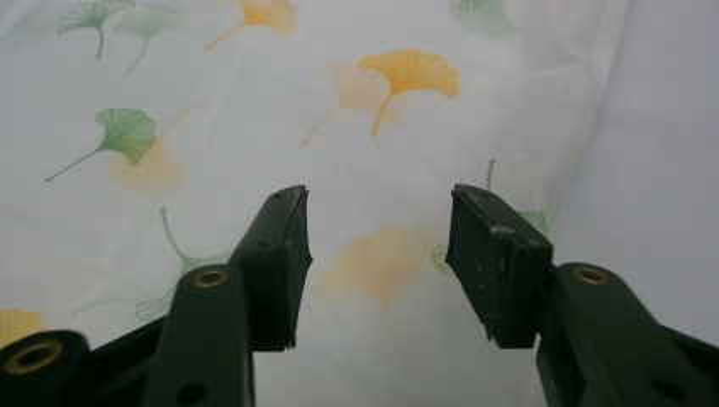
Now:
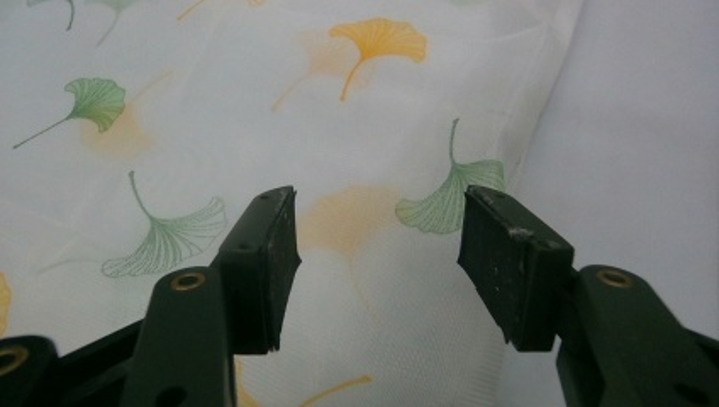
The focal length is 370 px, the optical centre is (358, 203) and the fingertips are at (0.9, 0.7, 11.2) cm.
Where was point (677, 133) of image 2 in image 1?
out of view
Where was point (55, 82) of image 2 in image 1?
[85, 112]
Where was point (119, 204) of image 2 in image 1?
[151, 241]
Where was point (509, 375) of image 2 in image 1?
out of view
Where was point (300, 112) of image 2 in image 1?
[331, 148]
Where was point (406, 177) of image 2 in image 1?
[441, 220]
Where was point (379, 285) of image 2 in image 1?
[416, 334]
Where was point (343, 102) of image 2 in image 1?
[374, 139]
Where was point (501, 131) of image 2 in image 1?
[541, 174]
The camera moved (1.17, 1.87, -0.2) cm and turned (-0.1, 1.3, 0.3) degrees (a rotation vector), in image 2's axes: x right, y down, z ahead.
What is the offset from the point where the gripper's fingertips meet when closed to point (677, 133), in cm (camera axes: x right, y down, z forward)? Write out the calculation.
Same point in image 1: out of view, so can't triangulate
Depth ≈ 15.4 cm
Right of the camera = (x − centre x) × depth ÷ focal length = (677 − 358) × 15.4 ÷ 370 = 13.3 cm
Down from the camera = (y − centre y) × depth ÷ focal length = (133 − 203) × 15.4 ÷ 370 = -2.9 cm
From the fingertips = (right, down, depth) − fingertips = (13.3, -2.9, 15.4) − (0.9, 0.7, 11.2) = (12.4, -3.6, 4.2) cm
Between the fingers? no
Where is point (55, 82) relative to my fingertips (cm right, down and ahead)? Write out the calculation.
Same point in image 1: (85, 112)
Lens distortion: small
Corrected for the turn = (85, 112) rotated by (0.1, -1.3, -0.3) degrees = (71, 111)
Disparity in y = 111 − 82 = 29 px
Pixels from centre = 111 − 203 = -92 px
Depth = (focal length × move down − pixels from centre × move ahead) ÷ disparity = (370 × 1.87 − (-92) × (-0.2)) ÷ 29 = (691.9 − 18.4) ÷ 29 = 673.5 ÷ 29 = 23.2 cm
Right of the camera ≈ -19.3 cm
Down from the camera ≈ -7.7 cm
From the fingertips = (right, down, depth) − fingertips = (-19.3, -7.7, 23.2) − (0.9, 0.7, 11.2) = (-20.2, -8.4, 12.0) cm
Between the fingers? no
